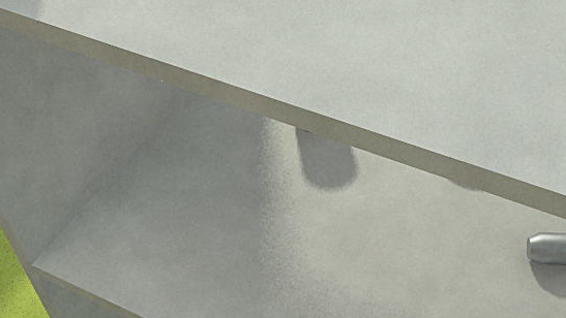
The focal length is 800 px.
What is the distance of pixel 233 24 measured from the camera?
31.8 cm

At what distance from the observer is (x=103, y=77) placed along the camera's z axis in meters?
0.536

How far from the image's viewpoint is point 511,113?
0.274 meters

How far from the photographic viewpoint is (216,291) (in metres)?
0.506

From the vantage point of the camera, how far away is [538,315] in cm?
47.6

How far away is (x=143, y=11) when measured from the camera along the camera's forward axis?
1.076ft

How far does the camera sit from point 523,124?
0.884 ft

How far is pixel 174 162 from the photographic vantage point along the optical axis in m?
0.585
